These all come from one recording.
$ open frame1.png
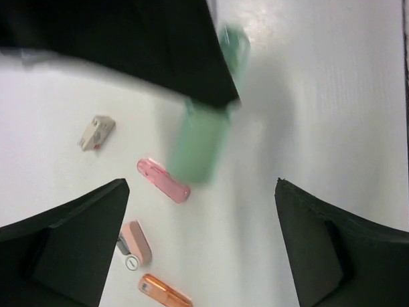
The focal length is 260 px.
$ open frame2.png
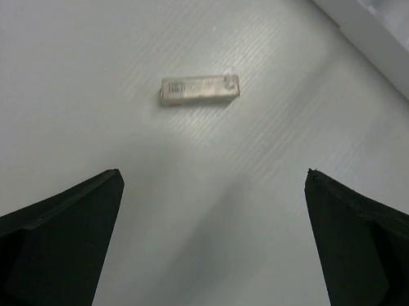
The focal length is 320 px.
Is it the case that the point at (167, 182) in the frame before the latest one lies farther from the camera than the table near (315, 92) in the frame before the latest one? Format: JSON {"result": true}
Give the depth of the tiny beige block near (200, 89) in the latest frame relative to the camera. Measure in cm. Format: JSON {"result_cm": 22.2}
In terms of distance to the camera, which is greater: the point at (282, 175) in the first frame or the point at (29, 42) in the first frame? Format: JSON {"result": "point at (282, 175) in the first frame"}
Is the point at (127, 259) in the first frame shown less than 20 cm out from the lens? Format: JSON {"result": false}
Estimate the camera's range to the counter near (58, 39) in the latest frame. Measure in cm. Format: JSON {"result_cm": 23.8}
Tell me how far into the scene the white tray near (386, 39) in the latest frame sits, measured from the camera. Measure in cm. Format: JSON {"result_cm": 23.3}
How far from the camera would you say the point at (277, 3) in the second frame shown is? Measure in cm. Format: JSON {"result_cm": 25.7}
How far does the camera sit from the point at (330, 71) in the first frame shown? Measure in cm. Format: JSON {"result_cm": 28.8}
